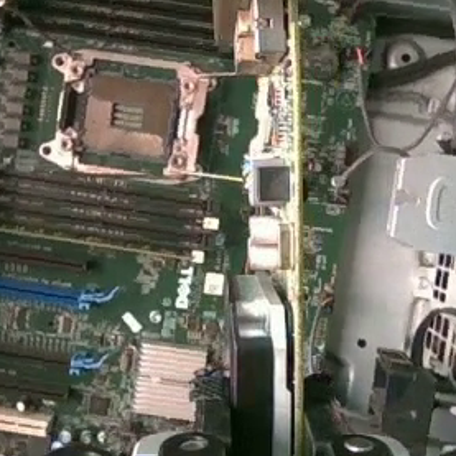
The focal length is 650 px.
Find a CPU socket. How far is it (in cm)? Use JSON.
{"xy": [127, 107], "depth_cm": 40.2}
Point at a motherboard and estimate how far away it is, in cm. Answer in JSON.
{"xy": [91, 173], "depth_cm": 40.3}
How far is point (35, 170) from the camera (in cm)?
40.5
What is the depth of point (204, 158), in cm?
40.3
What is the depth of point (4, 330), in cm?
40.8
